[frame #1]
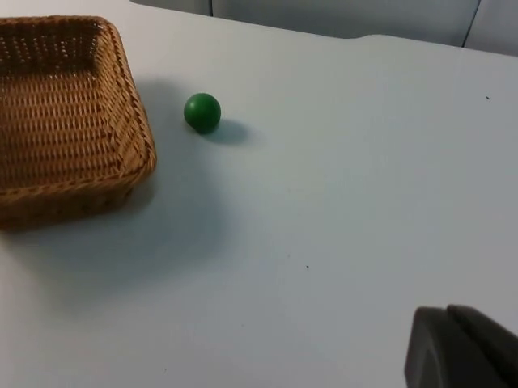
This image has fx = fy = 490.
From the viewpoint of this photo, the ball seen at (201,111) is 56.1 cm away.
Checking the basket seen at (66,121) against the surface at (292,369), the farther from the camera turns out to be the basket seen at (66,121).
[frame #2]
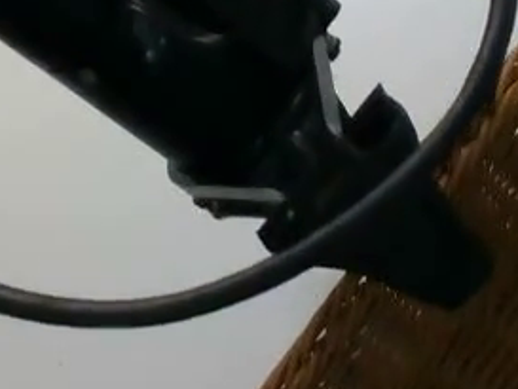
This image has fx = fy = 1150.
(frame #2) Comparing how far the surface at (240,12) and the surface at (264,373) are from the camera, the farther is the surface at (264,373).
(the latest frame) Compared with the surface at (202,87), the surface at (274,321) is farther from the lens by 17.0 cm.
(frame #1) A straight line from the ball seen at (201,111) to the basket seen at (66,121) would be 15.9 cm long.
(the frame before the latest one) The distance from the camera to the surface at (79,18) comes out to 59.4 cm.
